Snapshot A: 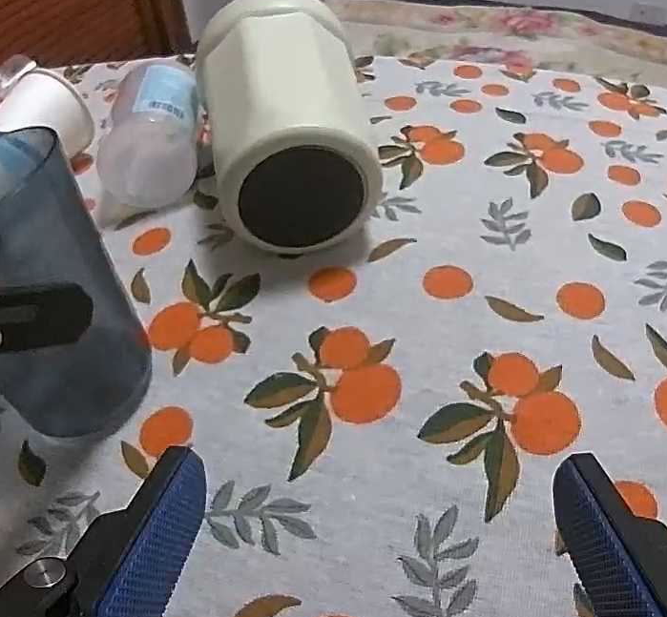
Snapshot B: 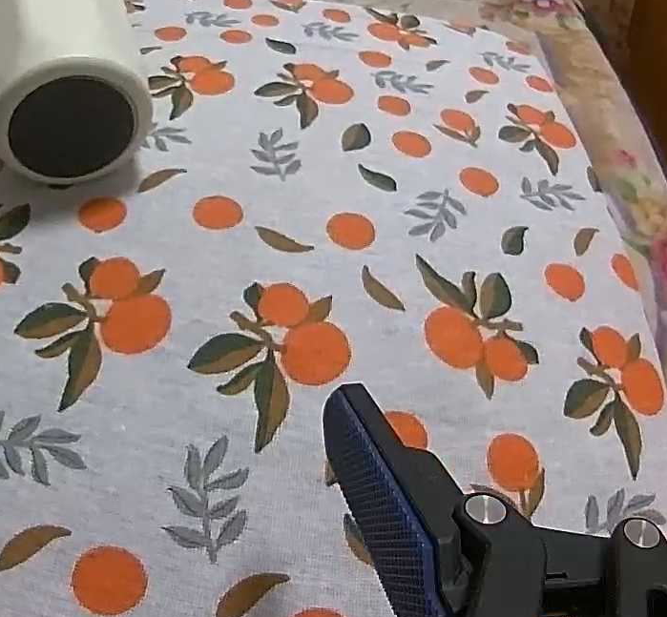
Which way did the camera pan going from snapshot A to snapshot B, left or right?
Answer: right
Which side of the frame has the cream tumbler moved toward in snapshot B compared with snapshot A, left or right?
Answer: left
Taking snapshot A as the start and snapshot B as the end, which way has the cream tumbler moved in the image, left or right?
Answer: left
